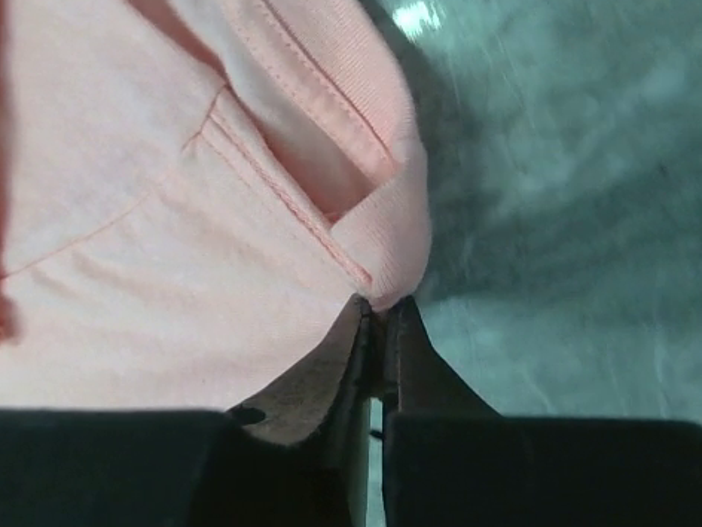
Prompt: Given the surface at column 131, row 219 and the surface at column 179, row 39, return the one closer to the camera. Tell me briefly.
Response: Going with the surface at column 179, row 39.

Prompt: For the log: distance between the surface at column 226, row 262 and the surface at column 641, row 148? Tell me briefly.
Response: About 4.5 inches, straight-line.

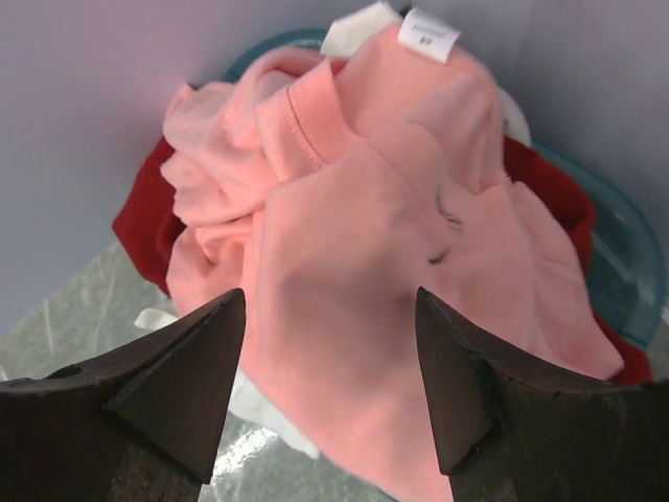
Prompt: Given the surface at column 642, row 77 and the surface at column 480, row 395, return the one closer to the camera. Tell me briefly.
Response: Going with the surface at column 480, row 395.

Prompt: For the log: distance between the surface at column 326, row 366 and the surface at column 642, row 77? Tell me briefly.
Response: About 8.9 inches, straight-line.

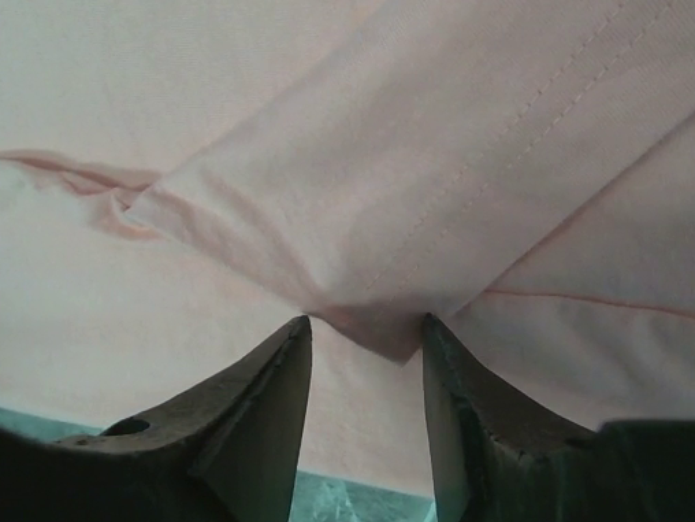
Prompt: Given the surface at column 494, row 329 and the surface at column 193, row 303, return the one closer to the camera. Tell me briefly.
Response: Going with the surface at column 494, row 329.

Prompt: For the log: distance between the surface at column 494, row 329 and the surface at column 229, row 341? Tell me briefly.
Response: About 3.8 inches, straight-line.

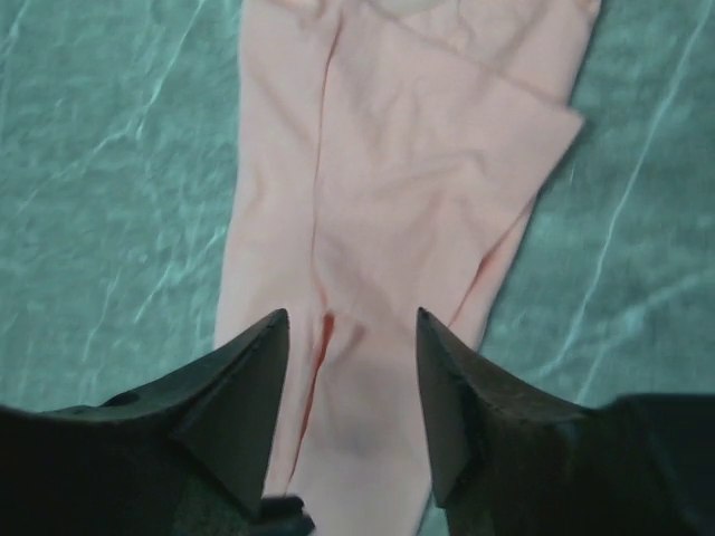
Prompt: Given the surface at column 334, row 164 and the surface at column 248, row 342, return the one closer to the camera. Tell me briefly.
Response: Going with the surface at column 248, row 342.

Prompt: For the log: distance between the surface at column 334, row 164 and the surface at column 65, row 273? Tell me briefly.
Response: About 13.8 inches, straight-line.

